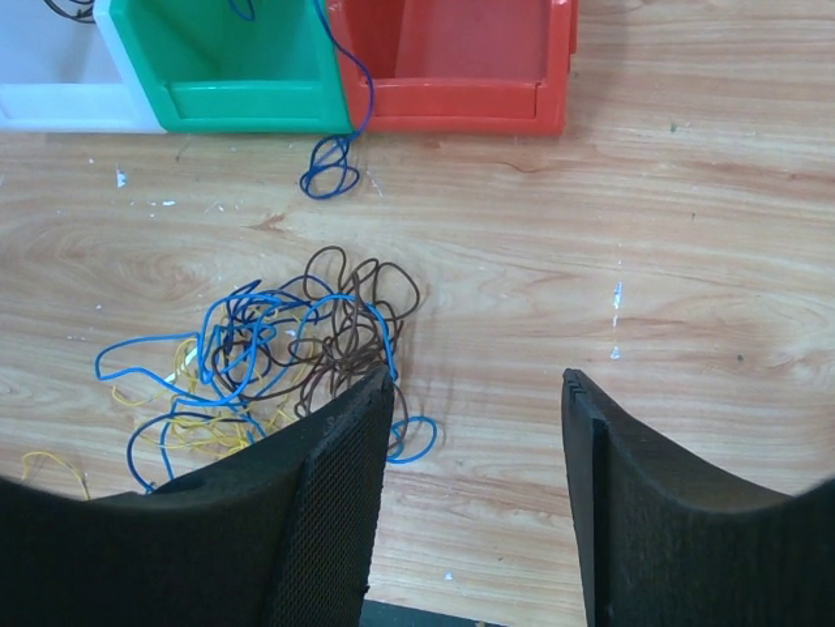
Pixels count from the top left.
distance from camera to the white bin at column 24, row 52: 36.2cm
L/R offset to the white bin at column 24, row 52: 30.6cm left
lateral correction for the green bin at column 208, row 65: left
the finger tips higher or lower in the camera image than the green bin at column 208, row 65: lower
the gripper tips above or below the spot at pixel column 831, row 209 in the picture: below
